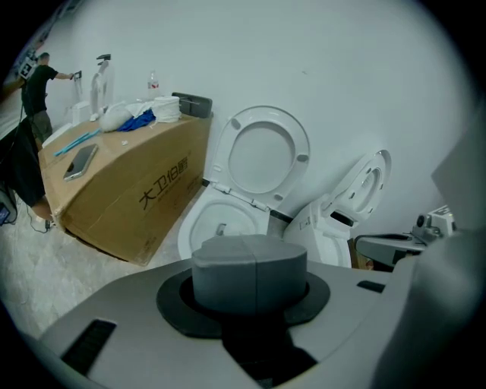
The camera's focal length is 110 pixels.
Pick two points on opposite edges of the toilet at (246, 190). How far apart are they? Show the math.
Physical span ≈ 35.0 cm
Opposite edges: (209, 174), (278, 204)
Span in the image = √((278 - 209)² + (204 - 174)²) = 75 px
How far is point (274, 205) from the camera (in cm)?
53.9
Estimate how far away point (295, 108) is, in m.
0.494
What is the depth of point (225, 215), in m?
0.632
